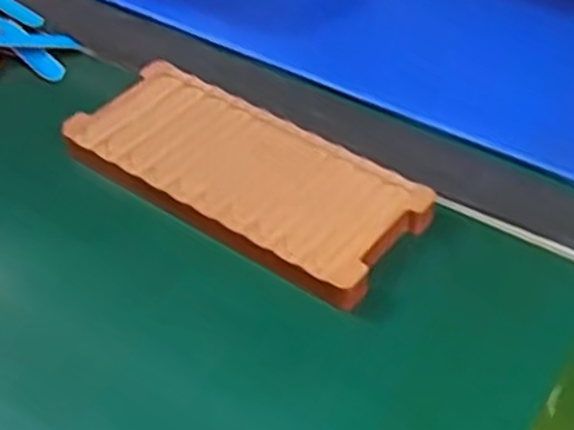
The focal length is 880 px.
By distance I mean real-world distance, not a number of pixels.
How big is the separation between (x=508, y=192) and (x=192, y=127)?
158 mm

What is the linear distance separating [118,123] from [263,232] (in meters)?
0.106

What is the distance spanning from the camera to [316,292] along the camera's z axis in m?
0.375

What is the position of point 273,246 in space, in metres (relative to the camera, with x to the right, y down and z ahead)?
(-0.006, 0.014, 0.390)

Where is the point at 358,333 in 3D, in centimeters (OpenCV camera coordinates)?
(3.3, 5.5, 40.1)

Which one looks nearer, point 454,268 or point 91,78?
point 454,268

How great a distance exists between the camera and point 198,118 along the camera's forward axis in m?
0.448

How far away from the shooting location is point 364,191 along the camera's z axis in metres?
0.409

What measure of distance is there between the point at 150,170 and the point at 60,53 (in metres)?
0.136

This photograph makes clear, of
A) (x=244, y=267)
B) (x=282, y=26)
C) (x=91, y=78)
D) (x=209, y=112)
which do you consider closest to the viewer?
(x=244, y=267)

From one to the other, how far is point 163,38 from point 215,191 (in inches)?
5.11

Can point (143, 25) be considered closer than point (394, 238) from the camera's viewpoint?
No

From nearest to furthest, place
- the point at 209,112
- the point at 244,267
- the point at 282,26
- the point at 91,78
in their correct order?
the point at 244,267, the point at 209,112, the point at 91,78, the point at 282,26

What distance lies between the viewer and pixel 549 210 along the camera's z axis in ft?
1.343

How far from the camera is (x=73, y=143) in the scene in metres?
0.433

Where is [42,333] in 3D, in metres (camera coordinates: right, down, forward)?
(-0.144, 0.070, 0.525)

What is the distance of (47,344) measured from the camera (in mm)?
532

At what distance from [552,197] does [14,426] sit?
355mm

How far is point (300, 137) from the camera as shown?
43.0 cm

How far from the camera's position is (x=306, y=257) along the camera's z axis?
1.262ft

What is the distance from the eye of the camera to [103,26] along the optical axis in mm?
515

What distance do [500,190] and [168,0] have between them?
264 mm

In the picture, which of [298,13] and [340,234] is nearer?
[340,234]
